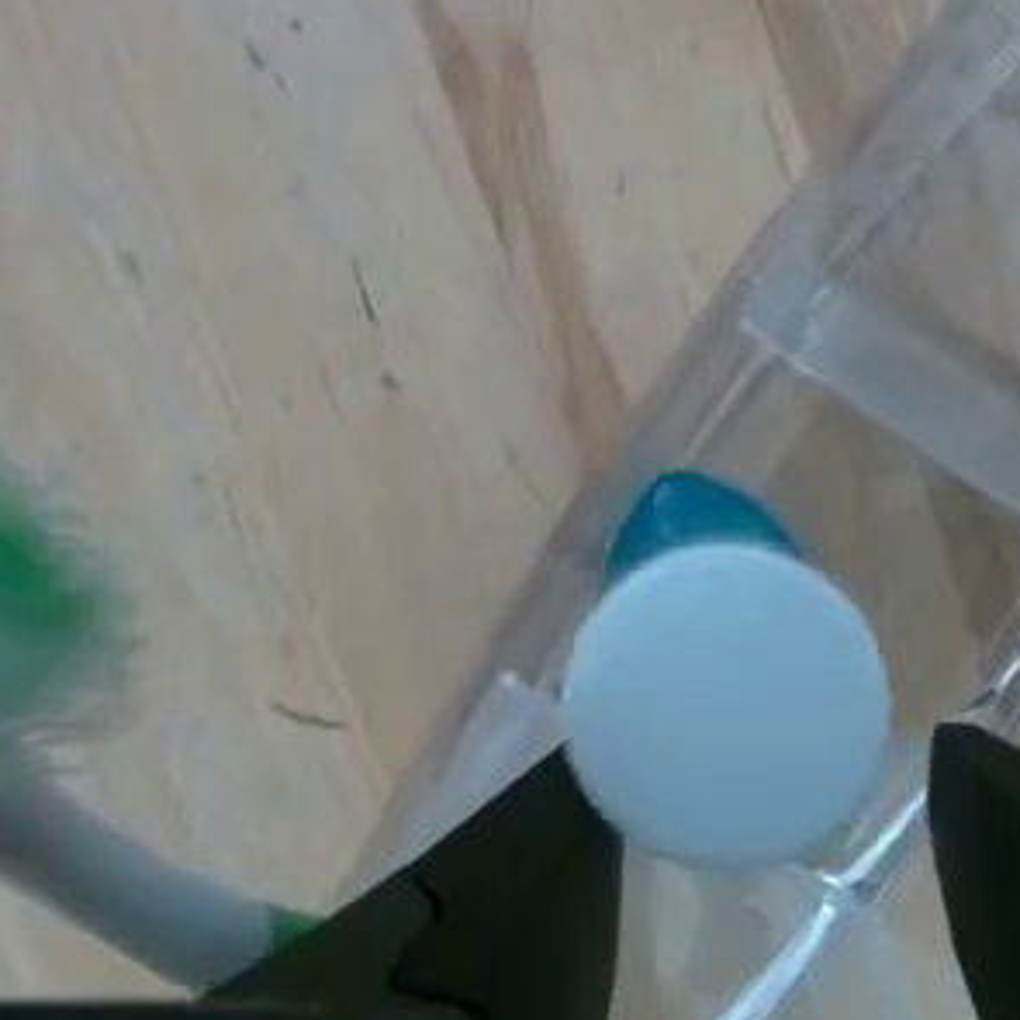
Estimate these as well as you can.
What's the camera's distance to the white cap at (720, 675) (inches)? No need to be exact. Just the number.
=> 3
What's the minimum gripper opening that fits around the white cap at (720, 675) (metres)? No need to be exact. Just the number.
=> 0.02
